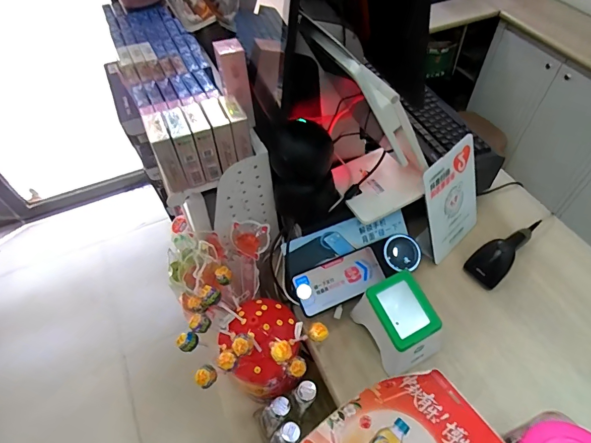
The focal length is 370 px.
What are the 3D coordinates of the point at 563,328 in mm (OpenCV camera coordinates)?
(464, 186, 605)

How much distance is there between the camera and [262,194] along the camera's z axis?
61.3cm

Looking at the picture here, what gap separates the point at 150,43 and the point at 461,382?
30.62 inches

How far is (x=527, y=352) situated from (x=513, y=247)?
0.593 ft

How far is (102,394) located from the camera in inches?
64.91

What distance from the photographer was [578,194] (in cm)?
134.1

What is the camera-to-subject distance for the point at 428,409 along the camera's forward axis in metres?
0.38

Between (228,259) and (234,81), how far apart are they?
316 millimetres

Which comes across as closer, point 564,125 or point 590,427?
point 590,427

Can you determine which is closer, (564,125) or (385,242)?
(385,242)

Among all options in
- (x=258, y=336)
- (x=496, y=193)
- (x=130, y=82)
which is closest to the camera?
(x=258, y=336)

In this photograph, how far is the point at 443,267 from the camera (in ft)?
2.28

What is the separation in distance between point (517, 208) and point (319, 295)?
49.0 centimetres

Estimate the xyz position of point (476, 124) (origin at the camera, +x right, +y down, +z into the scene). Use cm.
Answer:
(74.2, -40.0, 146.0)

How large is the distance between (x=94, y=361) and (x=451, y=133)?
1.63 meters

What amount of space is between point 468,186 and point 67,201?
1.97 metres

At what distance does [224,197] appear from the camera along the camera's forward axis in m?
0.58

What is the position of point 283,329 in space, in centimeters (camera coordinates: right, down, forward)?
(-1.7, 16.5, 56.4)

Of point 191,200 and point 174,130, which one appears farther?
point 191,200

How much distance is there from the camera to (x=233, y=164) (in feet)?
1.78

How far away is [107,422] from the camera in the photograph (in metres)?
1.69

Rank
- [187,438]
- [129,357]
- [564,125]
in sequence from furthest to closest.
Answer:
[187,438], [129,357], [564,125]

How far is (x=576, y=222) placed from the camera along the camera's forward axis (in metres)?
1.37
